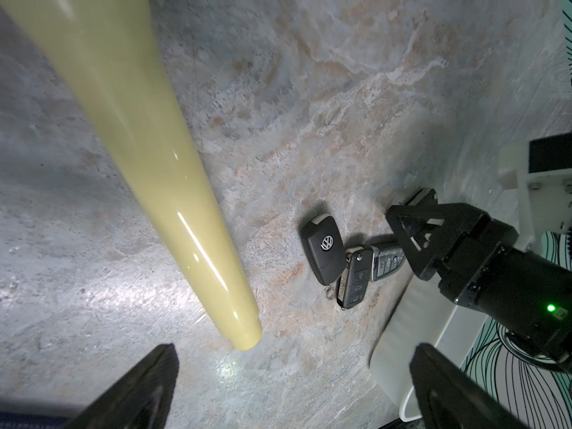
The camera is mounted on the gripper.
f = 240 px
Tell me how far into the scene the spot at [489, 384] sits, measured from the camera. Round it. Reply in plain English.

The camera is separated from the spot at [489, 384] by 62 cm.

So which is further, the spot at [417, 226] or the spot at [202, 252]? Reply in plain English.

Of the spot at [417, 226] and the spot at [202, 252], the more remote from the camera is the spot at [417, 226].

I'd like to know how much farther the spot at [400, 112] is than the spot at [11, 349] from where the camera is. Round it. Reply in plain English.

The depth of the spot at [400, 112] exceeds that of the spot at [11, 349] by 10 cm.

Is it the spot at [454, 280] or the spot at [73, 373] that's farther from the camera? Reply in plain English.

Of the two, the spot at [454, 280] and the spot at [73, 373], the farther is the spot at [454, 280].

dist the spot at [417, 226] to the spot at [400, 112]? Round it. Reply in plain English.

The vector from the spot at [417, 226] to the spot at [400, 112] has a length of 11 cm.

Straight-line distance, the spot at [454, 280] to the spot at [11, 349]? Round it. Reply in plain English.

The vector from the spot at [454, 280] to the spot at [11, 349] has a length of 28 cm.

